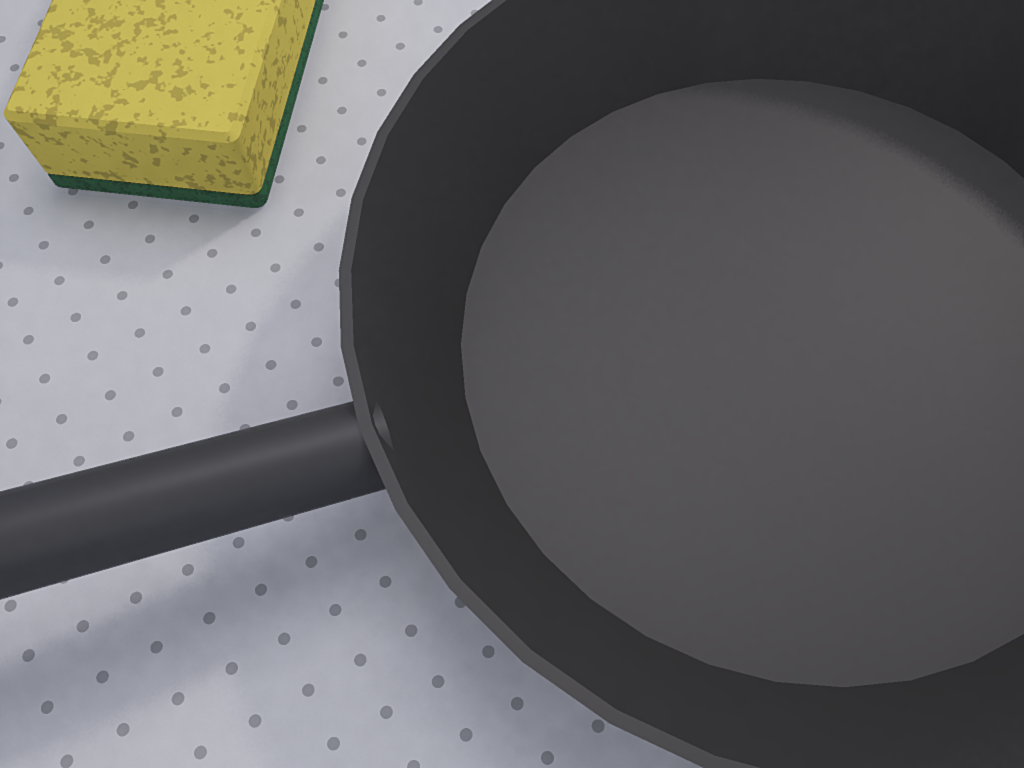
Relative to the camera, the spot at pixel column 41, row 584 sits at a depth of eight inches.
In camera coordinates, the spot at pixel column 56, row 26 has a depth of eleven inches.
From the viewpoint of this photo, the spot at pixel column 497, row 562 is nine inches away.
The range from the camera to the spot at pixel column 686, row 404 is ten inches.
